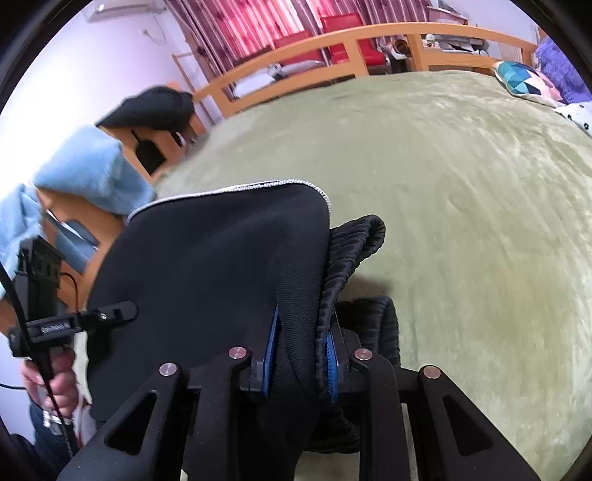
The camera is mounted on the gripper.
| green cover (x, y) | (463,204) |
| distance camera to the dark garment at (152,107) | 60.7 centimetres. |
